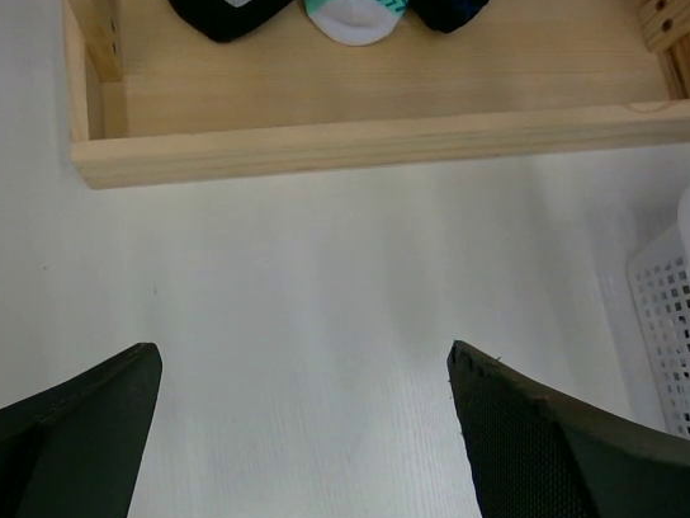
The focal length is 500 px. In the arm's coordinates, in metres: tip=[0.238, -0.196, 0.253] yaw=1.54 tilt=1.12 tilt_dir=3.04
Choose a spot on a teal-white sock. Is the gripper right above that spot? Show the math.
Teal-white sock: at (355, 14)
Spot straight below the gripper: (259, 392)
Offset right in the image ≈ 0.075 m
Offset up in the image ≈ 0.317 m
Image right, in the arm's axes = (cos(yaw), sin(yaw)) = (cos(1.54), sin(1.54)) = (0.031, 1.000)
Image up, in the arm's axes = (-sin(yaw), cos(yaw)) = (-1.000, 0.031)
Move = offset right × image right + offset up × image up = 0.075 × (0.031, 1.000) + 0.317 × (-1.000, 0.031) = (-0.315, 0.085) m
Target = tip + move = (0.238, -0.196) + (-0.315, 0.085) = (-0.077, -0.111) m
Length of the move = √((-0.315)² + 0.085²) = 0.326 m
Lined up (within 0.02 m)? 0.326 ≥ 0.02, so no
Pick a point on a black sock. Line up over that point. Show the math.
Black sock: at (208, 8)
Spot straight below the gripper: (259, 392)
Offset right in the image ≈ -0.051 m
Offset up in the image ≈ 0.312 m
Image right, in the arm's axes = (cos(yaw), sin(yaw)) = (cos(1.54), sin(1.54)) = (0.031, 1.000)
Image up, in the arm's axes = (-sin(yaw), cos(yaw)) = (-1.000, 0.031)
Move = offset right × image right + offset up × image up = -0.051 × (0.031, 1.000) + 0.312 × (-1.000, 0.031) = (-0.314, -0.041) m
Target = tip + move = (0.238, -0.196) + (-0.314, -0.041) = (-0.076, -0.237) m
Length of the move = √((-0.314)² + (-0.041)²) = 0.317 m
Lined up before moving (within 0.02 m)? 0.317 ≥ 0.02, so no
